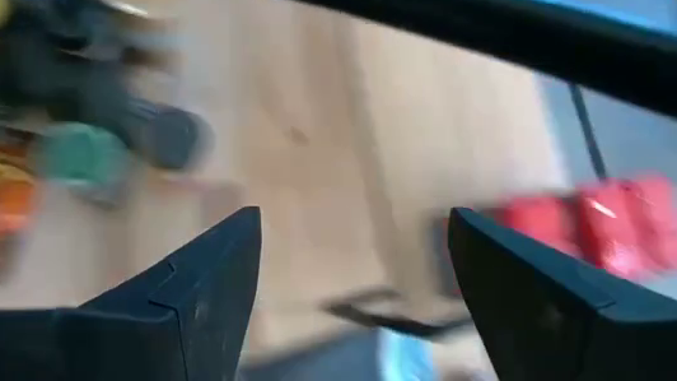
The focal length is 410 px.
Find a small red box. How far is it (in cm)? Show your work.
Location: (654, 208)
Edges: (643, 177), (675, 267)
Apparent size = sqrt((675 - 643)**2 + (267 - 177)**2) = 96 px
True size ~ 6.4 cm
Depth = focal length * true size / apparent size = 410 * 6.4 / 96 = 27.3 cm
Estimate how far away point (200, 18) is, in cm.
44.0
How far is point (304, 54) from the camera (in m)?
0.48
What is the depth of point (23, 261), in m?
0.34
